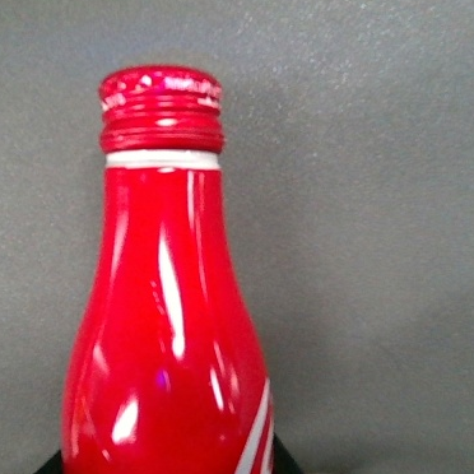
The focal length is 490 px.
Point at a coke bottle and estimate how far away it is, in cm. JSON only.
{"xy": [166, 426], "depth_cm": 10.2}
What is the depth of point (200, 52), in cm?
13.9
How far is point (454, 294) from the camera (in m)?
0.15
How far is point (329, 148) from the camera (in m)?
0.14
